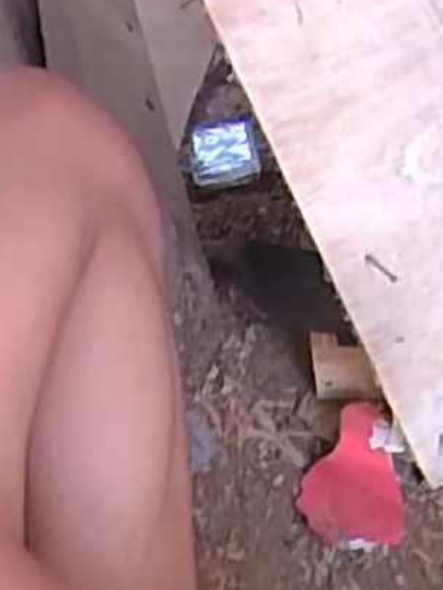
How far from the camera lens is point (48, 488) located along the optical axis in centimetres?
40.6

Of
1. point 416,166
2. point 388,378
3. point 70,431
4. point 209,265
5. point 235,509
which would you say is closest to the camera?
point 70,431

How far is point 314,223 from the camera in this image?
49.8cm

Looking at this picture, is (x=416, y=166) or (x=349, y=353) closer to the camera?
(x=416, y=166)

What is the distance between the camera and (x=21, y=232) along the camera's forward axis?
0.399 m

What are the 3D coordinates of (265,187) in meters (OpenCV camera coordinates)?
(0.041, -0.101, 0.859)

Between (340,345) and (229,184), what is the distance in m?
0.264

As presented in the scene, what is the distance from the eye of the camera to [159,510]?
1.431 feet

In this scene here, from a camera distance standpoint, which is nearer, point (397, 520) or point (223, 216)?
point (397, 520)

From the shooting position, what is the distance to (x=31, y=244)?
1.313ft

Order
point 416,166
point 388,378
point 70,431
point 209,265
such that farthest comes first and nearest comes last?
1. point 209,265
2. point 388,378
3. point 416,166
4. point 70,431

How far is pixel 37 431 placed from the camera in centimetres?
40.4

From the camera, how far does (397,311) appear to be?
0.550m

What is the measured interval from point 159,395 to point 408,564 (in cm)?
25.1

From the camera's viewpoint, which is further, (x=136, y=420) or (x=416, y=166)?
(x=416, y=166)

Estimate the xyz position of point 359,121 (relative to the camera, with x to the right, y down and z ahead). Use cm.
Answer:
(7.2, -9.1, 47.5)

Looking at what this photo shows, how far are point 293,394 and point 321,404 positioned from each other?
23mm

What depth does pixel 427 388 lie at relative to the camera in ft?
1.923

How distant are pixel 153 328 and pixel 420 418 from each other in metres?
0.235

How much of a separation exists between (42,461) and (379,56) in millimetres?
253

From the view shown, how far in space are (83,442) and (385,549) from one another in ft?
0.885

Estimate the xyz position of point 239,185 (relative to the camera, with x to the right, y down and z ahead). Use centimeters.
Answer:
(1.7, -10.4, 88.0)

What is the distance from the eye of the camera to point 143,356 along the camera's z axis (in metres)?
0.431
